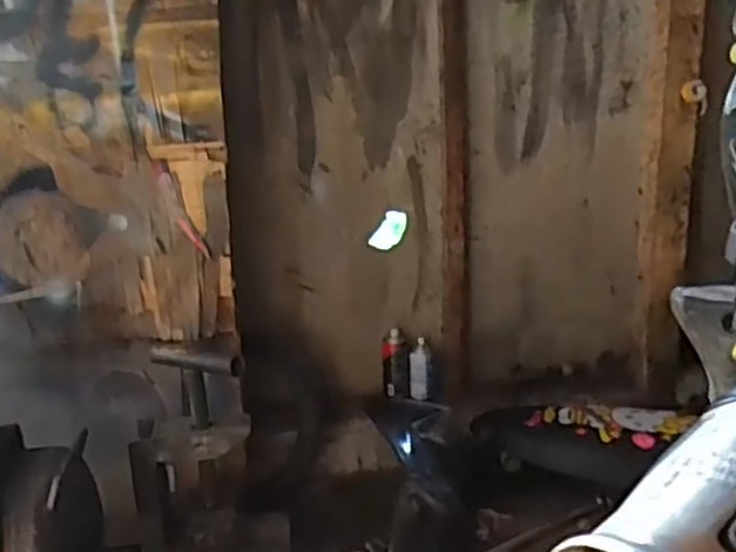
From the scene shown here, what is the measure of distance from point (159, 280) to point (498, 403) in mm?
1012

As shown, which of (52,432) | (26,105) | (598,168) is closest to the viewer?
(26,105)

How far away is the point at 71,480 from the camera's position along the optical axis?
1.16m

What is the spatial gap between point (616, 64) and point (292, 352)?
1.10m

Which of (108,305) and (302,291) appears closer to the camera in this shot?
(108,305)

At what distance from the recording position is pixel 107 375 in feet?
5.21

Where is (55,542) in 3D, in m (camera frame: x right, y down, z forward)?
(-0.473, 0.403, 1.108)

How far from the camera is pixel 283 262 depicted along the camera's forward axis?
1799mm

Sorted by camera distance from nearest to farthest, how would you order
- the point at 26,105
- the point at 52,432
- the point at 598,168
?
the point at 26,105
the point at 52,432
the point at 598,168

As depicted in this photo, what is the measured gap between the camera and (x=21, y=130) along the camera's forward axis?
4.706 feet

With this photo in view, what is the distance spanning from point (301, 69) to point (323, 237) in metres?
0.40

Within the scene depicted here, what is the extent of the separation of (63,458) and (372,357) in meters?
0.92

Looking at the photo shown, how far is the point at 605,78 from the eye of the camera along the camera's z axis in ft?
6.37

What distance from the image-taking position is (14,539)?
1082mm

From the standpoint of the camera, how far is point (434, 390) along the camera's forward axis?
1990 millimetres

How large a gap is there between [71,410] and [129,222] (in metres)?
0.43

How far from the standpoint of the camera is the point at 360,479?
1953 millimetres

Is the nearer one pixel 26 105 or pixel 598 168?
pixel 26 105

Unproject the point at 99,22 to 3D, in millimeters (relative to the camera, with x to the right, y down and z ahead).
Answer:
(-506, -476, 1381)

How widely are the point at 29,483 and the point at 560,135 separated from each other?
1.47 metres

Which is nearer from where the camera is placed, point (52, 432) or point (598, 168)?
point (52, 432)

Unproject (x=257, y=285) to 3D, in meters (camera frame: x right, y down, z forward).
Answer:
(-0.265, 0.024, 1.784)

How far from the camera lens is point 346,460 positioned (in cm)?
193.0
